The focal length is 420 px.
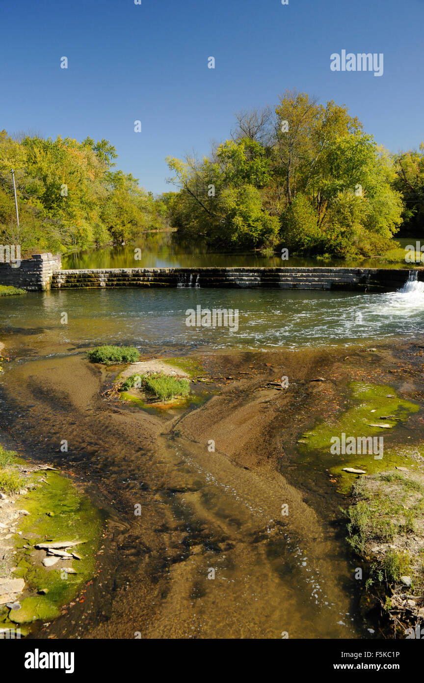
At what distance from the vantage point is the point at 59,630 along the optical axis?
13.0 ft

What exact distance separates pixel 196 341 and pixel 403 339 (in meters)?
7.23

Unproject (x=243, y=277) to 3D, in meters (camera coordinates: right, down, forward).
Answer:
(2.03, -4.15, 27.44)

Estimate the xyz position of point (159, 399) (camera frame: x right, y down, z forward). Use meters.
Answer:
(-1.23, 1.35, 9.77)

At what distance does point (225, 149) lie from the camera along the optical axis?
48.1 m

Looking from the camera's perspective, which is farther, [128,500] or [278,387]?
[278,387]

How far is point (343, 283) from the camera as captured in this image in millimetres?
26047

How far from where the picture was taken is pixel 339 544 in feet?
16.7

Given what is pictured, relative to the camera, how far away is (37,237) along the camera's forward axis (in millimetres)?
31203

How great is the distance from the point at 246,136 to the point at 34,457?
52.2 metres

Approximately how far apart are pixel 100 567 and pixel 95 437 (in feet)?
11.5

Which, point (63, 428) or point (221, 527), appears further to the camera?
point (63, 428)

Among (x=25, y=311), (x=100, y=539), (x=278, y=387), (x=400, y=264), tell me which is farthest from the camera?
(x=400, y=264)

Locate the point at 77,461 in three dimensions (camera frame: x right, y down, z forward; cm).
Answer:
(-233, 206, 727)

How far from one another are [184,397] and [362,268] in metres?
20.2

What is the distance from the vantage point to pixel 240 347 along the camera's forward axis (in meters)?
14.1

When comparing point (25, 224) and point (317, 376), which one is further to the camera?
point (25, 224)

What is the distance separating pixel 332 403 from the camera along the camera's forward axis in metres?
9.32

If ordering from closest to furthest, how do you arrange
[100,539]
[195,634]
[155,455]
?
[195,634] → [100,539] → [155,455]

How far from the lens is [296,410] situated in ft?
29.7

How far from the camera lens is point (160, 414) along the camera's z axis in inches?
356

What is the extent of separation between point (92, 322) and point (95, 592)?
1491cm

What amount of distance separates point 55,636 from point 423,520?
4.30 metres
